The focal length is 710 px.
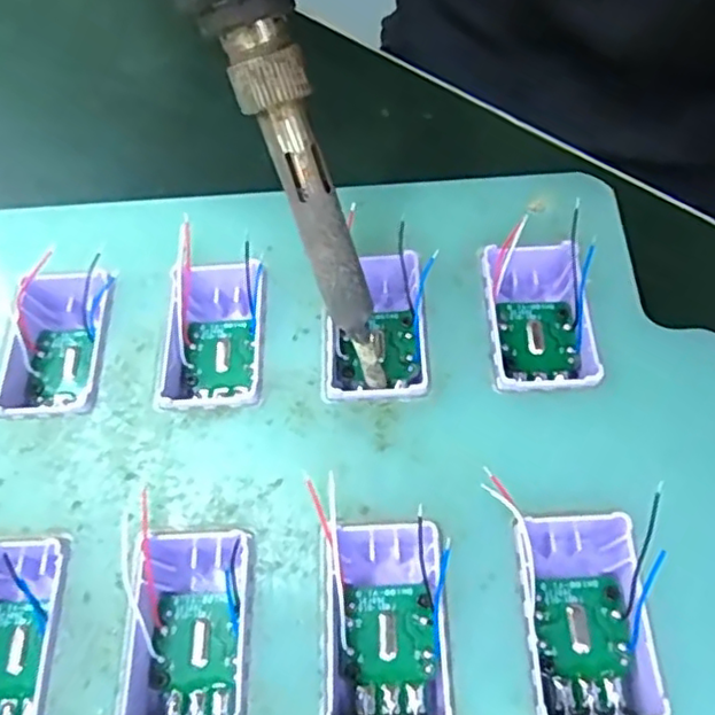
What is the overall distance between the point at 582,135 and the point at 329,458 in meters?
0.287

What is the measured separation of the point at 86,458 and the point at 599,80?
30.6 cm

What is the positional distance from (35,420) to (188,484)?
34mm

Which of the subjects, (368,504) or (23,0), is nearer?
(368,504)

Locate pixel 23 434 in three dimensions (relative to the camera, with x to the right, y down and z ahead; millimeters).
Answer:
(-63, 14, 135)

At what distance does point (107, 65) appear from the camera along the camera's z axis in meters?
0.222

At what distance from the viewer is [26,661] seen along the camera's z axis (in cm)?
12.5

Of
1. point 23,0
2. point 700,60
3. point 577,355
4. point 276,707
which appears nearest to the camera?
point 276,707

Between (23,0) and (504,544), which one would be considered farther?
(23,0)

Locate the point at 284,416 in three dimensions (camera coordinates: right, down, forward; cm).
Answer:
(-1.4, 1.1, 13.3)

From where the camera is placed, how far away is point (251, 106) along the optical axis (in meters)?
0.114

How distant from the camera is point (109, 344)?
142mm

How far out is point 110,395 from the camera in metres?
0.137

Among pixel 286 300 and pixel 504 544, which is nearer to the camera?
pixel 504 544

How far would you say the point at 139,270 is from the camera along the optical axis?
0.150m

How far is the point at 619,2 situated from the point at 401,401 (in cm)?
26.8

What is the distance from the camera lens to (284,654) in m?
0.115

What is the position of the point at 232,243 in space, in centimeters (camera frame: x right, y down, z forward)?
(-2.8, -2.5, 15.7)

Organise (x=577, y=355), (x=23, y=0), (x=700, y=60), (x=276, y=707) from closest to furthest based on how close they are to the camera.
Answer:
1. (x=276, y=707)
2. (x=577, y=355)
3. (x=23, y=0)
4. (x=700, y=60)

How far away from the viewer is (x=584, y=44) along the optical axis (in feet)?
1.076

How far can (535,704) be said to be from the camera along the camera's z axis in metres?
0.109

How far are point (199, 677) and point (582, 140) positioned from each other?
1.045 feet

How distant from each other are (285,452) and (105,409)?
0.119 feet
